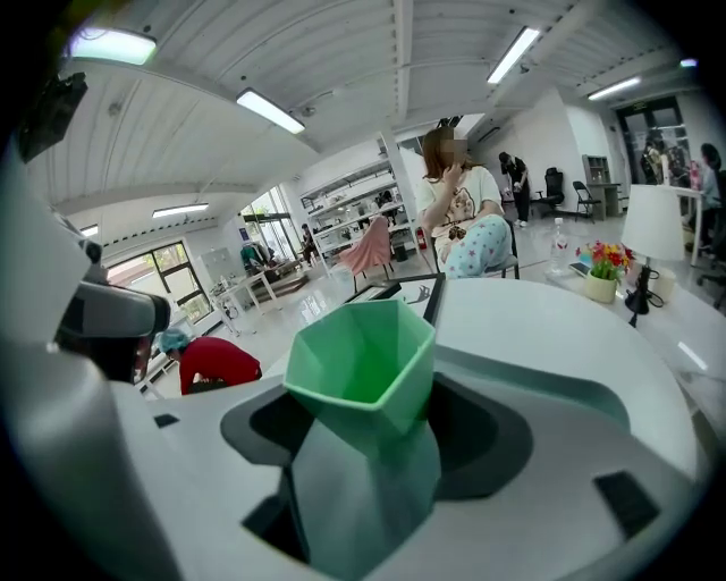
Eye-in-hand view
(1) What's the z-distance of the point at (495,297) from the camera, in m?
Solution: 0.23
(2) Estimate how far from the lens the point at (314,156) is. In m, please.
Solution: 3.04
(3) How do the point at (359,261) and the point at (376,192) compare, which is closer to the camera?
Solution: point at (359,261)
(4) Depth order question: does the point at (467,304) come after the point at (421,271) going away from the camera? Yes or no?
Solution: No
(5) Range to the point at (342,198), in m?
Solution: 3.07
(6) Could you tell me how far apart the point at (376,192) and the point at (495,297) really are, in m?
Solution: 3.46
